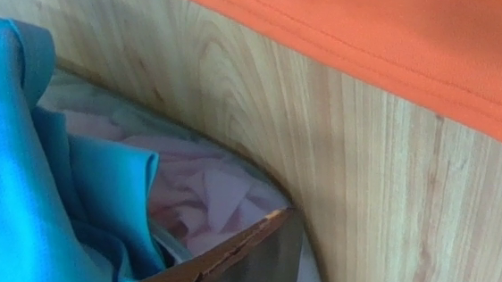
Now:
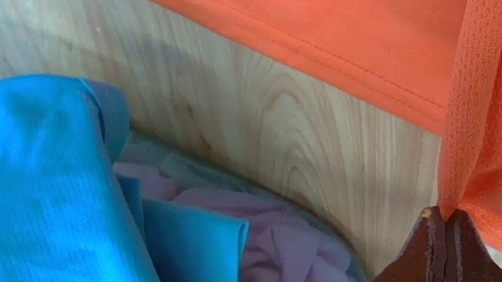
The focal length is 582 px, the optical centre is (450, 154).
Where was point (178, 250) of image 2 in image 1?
[95, 179]
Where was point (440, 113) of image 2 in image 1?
[335, 52]
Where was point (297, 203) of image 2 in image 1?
[240, 153]
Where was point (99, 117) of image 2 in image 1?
[20, 52]
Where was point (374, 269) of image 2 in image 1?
[312, 218]
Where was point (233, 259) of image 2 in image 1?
[141, 188]
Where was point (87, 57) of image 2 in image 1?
[55, 16]
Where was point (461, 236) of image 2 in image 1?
on the gripper
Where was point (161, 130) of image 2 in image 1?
[122, 86]
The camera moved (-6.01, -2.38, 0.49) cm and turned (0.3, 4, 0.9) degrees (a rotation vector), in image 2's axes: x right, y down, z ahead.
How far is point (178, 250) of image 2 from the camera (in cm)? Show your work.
Match in image 1: (95, 179)
Lens distortion: small
With the camera's turn undone = (95, 179) rotated by (-0.3, -4, -0.9) degrees = (37, 189)
Disparity in x = 37 − 178 = -141 px
Pixels from centre = 37 − 450 = -413 px
Depth = (focal length × move right − pixels from centre × move ahead) ÷ disparity = (582 × (-6.01) − (-413) × 0.49) ÷ (-141) = (-3497.82 − (-202.37)) ÷ (-141) = -3295.45 ÷ (-141) = 23.4 cm
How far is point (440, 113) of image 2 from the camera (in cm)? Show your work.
Match in image 1: (335, 52)
Lens distortion: small
With the camera's turn undone = (335, 52) rotated by (-0.3, -4, -0.9) degrees = (291, 56)
Disparity in x = 291 − 440 = -149 px
Pixels from centre = 291 − 450 = -159 px
Depth = (focal length × move right − pixels from centre × move ahead) ÷ disparity = (582 × (-6.01) − (-159) × 0.49) ÷ (-149) = (-3497.82 − (-77.91)) ÷ (-149) = -3419.91 ÷ (-149) = 23.0 cm
